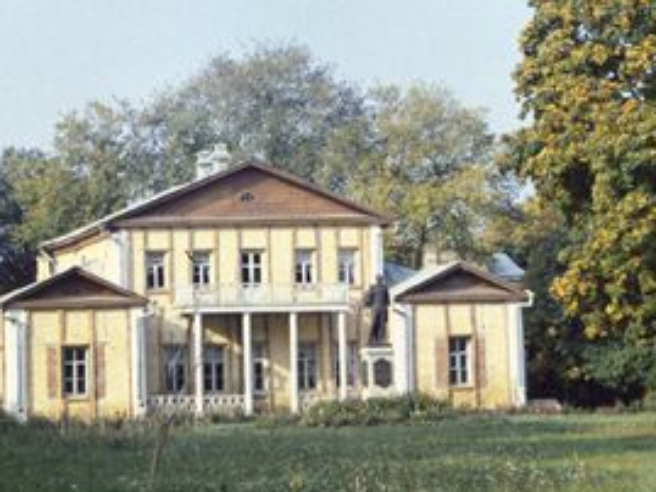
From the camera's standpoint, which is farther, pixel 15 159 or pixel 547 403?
pixel 15 159

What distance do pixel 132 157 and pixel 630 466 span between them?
5296 centimetres

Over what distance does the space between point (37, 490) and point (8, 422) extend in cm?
1680

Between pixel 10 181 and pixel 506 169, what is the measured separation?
37063mm

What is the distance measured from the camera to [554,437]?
2422 cm

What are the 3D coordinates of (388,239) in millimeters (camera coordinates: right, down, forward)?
(2297, -234, 60285)

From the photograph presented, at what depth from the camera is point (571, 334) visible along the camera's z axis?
4814cm

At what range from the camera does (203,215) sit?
151 ft

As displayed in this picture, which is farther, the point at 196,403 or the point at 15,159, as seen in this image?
the point at 15,159

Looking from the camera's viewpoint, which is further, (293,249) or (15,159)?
(15,159)

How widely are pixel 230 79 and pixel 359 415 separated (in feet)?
127

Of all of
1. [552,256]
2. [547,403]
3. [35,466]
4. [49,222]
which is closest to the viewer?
[35,466]

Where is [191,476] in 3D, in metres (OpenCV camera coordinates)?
(-1.25, 2.10, 14.76)

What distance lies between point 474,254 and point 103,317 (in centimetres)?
1866

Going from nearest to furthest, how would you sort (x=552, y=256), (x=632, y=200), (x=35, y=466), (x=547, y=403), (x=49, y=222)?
(x=35, y=466) < (x=632, y=200) < (x=547, y=403) < (x=552, y=256) < (x=49, y=222)

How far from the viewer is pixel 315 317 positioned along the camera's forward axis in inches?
1879

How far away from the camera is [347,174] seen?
65554 millimetres

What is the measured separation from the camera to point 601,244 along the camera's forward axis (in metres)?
27.2

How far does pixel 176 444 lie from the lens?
23315 mm

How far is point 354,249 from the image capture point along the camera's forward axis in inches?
1842

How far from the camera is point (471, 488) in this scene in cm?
1322

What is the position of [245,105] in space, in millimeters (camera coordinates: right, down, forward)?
(-3679, -6225, 70885)

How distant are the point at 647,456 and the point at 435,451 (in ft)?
10.4
